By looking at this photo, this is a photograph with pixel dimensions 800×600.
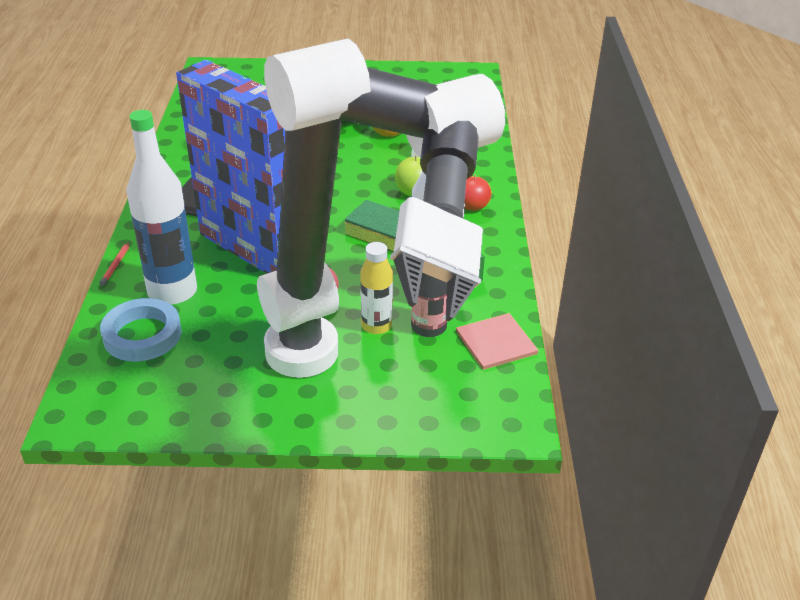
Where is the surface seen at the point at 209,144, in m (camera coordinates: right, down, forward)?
(-0.288, -0.235, 1.406)

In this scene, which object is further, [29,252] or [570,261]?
[29,252]

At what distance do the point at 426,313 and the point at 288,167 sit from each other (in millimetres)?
373

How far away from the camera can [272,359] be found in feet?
4.246

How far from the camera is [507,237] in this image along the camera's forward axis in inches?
61.62

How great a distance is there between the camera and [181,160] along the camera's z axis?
173.9 centimetres

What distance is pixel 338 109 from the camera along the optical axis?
96.8cm

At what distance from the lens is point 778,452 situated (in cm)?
234.5

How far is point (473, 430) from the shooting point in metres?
1.228

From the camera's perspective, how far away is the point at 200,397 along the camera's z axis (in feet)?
4.158

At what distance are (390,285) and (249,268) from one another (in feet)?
0.917

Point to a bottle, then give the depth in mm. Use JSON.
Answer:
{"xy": [430, 308], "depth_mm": 1334}

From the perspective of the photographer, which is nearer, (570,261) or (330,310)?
(330,310)

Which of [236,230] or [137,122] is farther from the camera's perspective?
[236,230]

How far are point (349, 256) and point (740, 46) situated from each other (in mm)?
3318

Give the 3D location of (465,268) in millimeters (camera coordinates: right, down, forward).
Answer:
(66, -32, 938)

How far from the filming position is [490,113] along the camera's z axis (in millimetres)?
1017

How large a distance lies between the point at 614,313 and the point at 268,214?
0.820 m
